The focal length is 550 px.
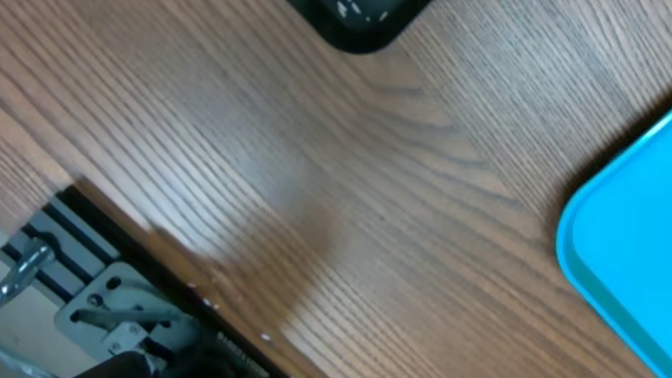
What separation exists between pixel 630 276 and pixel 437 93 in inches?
7.15

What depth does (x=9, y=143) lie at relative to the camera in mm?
371

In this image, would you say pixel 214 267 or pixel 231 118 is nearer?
pixel 231 118

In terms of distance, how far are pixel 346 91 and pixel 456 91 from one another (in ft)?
0.22

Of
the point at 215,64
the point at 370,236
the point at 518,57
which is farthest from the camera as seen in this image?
the point at 370,236

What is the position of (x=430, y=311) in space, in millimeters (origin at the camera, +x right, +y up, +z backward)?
(67, -85, -374)

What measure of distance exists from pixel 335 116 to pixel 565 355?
235mm

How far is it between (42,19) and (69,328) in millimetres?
188

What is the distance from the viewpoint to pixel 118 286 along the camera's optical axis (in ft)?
1.17

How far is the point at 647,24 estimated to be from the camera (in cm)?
29.6

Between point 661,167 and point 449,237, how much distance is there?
143mm

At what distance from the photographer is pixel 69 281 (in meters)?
0.38

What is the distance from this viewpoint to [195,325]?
14.14 inches

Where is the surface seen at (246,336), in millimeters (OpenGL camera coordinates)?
(-62, -105, -398)

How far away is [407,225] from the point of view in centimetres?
35.6

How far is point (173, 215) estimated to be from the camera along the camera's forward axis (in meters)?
0.37

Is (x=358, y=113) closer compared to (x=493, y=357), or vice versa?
(x=358, y=113)

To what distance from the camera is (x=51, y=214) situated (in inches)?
14.44

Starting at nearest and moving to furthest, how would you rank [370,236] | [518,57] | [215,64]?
[518,57] → [215,64] → [370,236]

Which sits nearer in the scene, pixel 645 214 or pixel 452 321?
pixel 645 214

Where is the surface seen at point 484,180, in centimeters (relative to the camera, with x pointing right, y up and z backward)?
(9.5, 0.5, -34.0)

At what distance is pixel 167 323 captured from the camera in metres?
0.36

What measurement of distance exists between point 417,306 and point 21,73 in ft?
0.94
